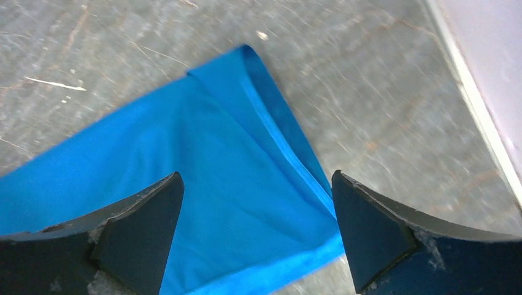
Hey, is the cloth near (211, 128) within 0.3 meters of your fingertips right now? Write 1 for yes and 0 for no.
1
